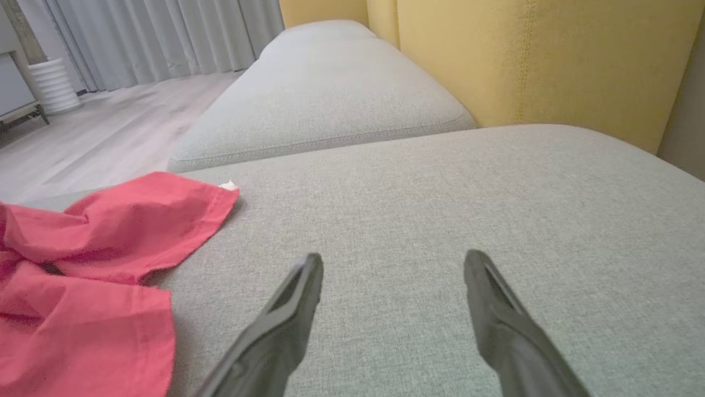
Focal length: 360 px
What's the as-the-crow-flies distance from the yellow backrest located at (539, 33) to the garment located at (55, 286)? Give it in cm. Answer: 60.4 centimetres.
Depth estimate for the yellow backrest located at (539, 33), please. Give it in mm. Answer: 510 millimetres.
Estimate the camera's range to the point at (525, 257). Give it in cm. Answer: 22.0 centimetres.
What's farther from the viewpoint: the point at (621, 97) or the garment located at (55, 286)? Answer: The point at (621, 97).
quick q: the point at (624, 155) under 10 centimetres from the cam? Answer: No.
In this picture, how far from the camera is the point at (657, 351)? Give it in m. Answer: 0.153 metres.
